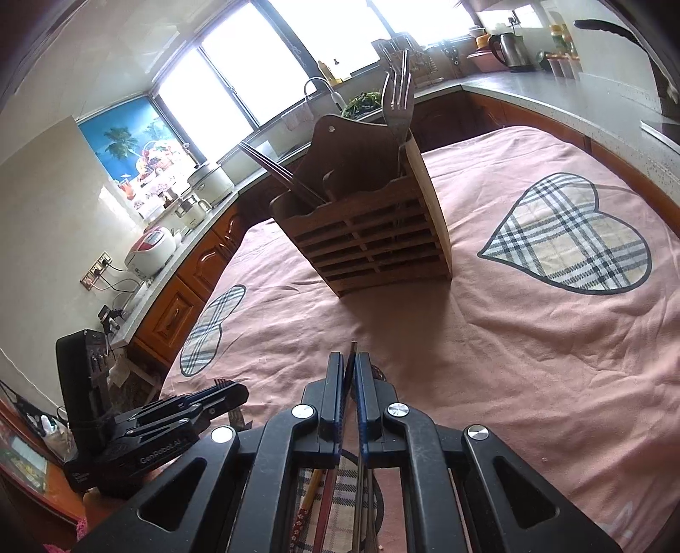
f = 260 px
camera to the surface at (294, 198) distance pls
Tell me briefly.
26.5cm.
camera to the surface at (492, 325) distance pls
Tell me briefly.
19.0cm.
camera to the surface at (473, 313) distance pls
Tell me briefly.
20.8cm.
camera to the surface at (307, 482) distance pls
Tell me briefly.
17.2cm.
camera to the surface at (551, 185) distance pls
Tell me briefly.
23.9cm.
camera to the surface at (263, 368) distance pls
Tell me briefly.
29.7cm.
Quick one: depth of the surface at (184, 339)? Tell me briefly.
Its depth is about 100.8cm.
